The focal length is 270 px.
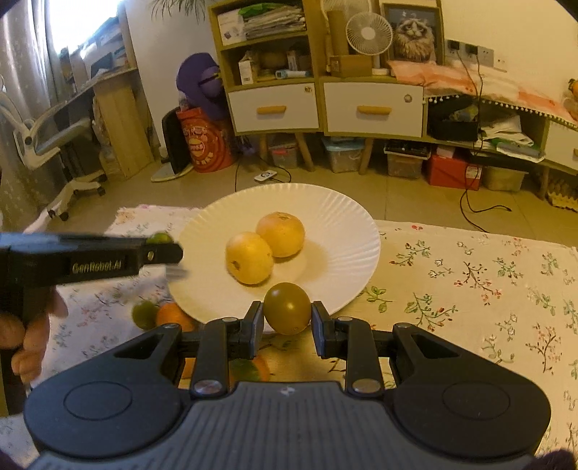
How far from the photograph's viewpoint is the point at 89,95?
115.1cm

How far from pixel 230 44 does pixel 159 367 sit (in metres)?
1.154

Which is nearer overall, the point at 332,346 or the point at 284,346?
the point at 332,346

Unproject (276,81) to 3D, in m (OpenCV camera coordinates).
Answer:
(-0.040, -0.622, 0.882)

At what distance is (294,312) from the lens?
0.133m

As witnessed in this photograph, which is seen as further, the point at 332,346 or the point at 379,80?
the point at 379,80

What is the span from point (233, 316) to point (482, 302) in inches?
9.05

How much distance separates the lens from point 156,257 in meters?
0.173

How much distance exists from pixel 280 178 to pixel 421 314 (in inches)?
39.07

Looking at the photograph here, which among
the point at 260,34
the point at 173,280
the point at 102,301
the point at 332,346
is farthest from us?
the point at 260,34

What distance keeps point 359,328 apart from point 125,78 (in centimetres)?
195.2

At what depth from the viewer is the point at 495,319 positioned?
18.6 cm

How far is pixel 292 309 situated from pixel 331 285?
0.100m

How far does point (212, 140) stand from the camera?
121.5 cm

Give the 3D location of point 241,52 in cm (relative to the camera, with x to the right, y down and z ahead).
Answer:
(-19.2, -82.8, 92.4)

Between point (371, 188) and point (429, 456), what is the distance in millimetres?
1031

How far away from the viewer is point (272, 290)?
0.142 meters

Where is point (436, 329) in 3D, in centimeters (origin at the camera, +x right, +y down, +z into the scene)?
(12.8, 7.2, 19.6)

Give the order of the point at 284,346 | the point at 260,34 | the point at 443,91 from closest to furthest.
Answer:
the point at 284,346 < the point at 443,91 < the point at 260,34

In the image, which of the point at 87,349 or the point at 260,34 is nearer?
the point at 87,349

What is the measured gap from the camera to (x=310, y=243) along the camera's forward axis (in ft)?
0.956

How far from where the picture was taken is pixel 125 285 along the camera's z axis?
0.940ft

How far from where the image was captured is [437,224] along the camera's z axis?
0.782m
